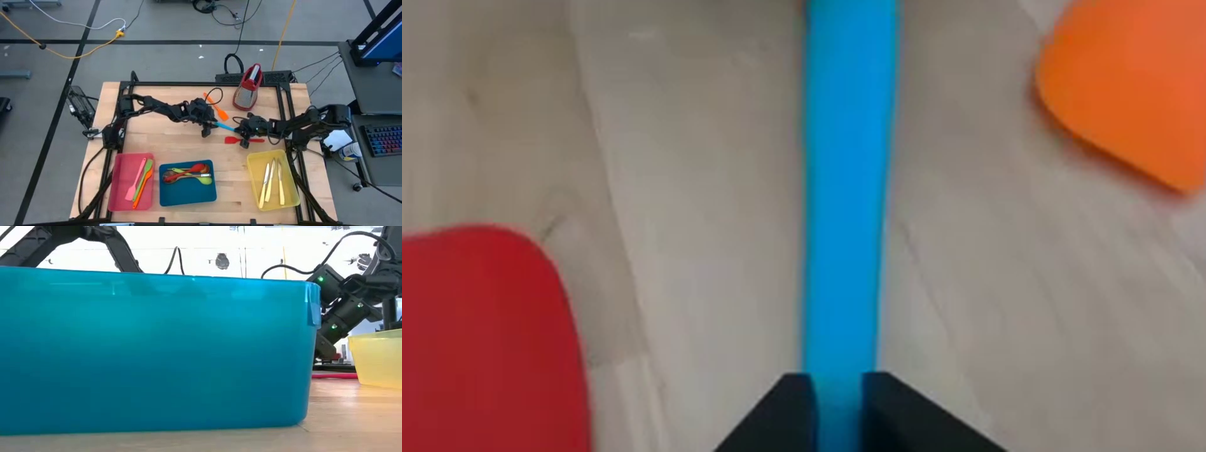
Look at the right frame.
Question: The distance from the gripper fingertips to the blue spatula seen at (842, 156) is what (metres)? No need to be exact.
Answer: About 0.05 m straight-line.

